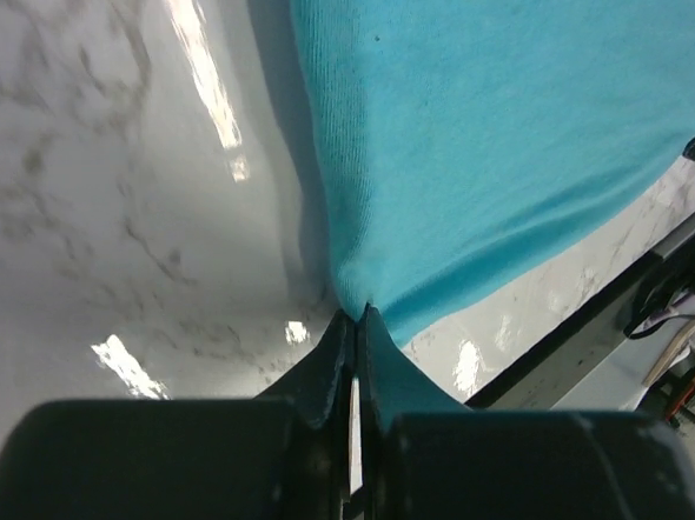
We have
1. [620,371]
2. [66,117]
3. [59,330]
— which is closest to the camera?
[66,117]

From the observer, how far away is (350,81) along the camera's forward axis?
4.01 inches

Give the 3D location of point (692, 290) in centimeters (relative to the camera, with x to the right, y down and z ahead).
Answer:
(32.7, 2.8, 42.4)

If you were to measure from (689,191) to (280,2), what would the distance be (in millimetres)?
350

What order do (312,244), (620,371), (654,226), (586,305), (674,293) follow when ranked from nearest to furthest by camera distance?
(312,244)
(654,226)
(586,305)
(674,293)
(620,371)

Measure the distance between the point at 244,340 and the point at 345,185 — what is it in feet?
0.17

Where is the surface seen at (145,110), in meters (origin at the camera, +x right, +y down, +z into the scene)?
(-0.036, -0.027, 0.083)

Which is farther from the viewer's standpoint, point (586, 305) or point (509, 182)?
point (586, 305)

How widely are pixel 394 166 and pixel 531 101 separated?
57mm

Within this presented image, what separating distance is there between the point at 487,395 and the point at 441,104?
0.797 ft

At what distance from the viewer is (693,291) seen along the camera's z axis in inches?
16.74

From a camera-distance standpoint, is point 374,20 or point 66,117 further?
point 374,20

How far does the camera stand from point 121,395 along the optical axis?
0.383 ft

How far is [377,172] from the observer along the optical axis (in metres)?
0.12

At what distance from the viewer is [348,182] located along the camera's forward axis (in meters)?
0.12

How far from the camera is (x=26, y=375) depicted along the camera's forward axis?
0.323 feet

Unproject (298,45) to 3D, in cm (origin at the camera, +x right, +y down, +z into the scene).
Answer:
(-1.0, -4.3, 9.3)

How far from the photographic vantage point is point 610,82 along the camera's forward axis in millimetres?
165

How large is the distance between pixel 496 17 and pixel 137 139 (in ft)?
0.30

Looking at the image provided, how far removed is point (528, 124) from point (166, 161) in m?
0.12

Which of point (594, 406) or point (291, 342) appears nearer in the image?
point (291, 342)

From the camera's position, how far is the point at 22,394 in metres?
0.10

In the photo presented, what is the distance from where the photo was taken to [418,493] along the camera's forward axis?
1.20 inches
